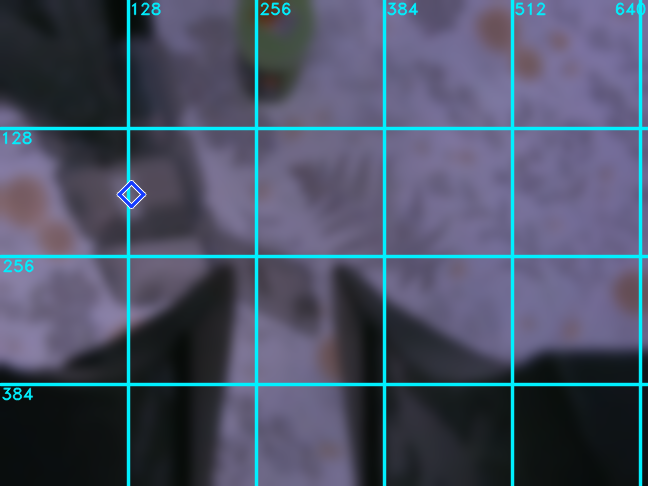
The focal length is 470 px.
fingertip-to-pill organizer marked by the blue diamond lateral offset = Left by 4.4 centimeters.
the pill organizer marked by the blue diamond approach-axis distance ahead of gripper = 1.3 centimeters.
